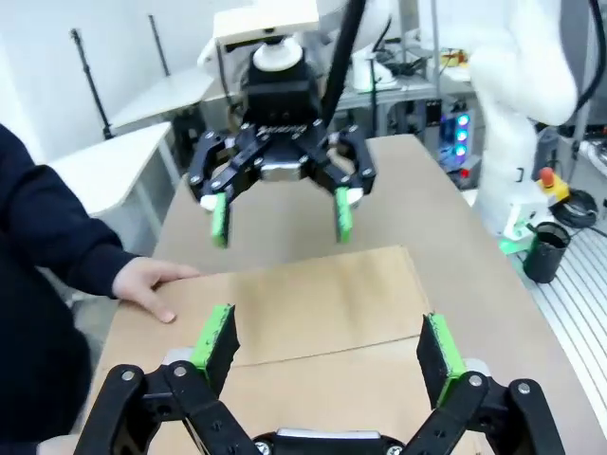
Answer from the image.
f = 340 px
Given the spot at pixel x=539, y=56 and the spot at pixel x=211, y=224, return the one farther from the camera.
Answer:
The spot at pixel x=211, y=224
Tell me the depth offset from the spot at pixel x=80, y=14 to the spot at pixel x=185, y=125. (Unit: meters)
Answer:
1.040 m
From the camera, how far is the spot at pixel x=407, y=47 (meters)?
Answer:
1.850 m
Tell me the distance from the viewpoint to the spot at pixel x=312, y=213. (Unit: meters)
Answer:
0.624 m
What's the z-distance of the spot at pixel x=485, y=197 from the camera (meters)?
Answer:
0.661 m
